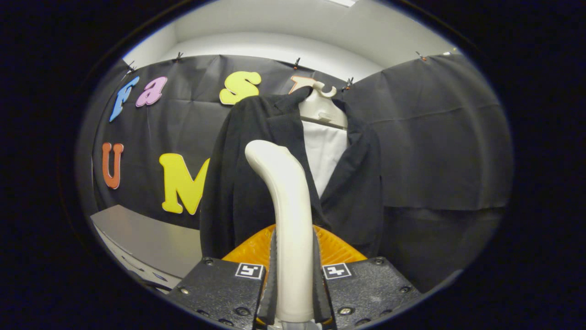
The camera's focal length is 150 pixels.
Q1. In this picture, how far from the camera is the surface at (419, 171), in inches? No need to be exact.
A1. roughly 15 inches

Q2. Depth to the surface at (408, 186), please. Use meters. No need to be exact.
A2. roughly 0.40 meters

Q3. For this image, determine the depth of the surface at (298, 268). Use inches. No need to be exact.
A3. roughly 3 inches

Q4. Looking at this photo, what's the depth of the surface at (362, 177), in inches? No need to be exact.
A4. roughly 12 inches

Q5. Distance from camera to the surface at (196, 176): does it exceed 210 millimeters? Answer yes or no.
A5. yes

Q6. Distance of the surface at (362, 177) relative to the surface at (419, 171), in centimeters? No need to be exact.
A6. roughly 27 centimeters

